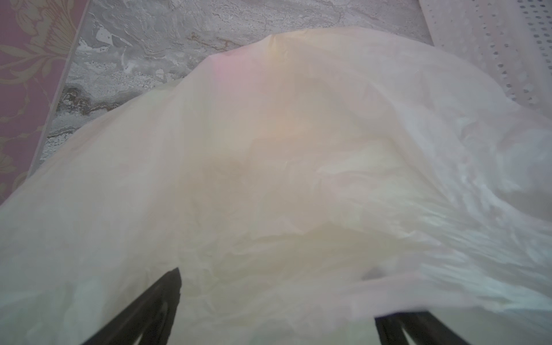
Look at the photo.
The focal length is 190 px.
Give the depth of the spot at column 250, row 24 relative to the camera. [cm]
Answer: 28.8cm or so.
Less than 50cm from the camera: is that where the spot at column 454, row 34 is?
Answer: Yes.
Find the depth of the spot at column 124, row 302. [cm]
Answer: 17.6cm from the camera.
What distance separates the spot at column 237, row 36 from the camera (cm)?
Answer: 28.4cm or so.
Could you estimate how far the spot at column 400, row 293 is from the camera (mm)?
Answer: Around 145mm.
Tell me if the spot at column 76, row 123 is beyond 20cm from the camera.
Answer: Yes.
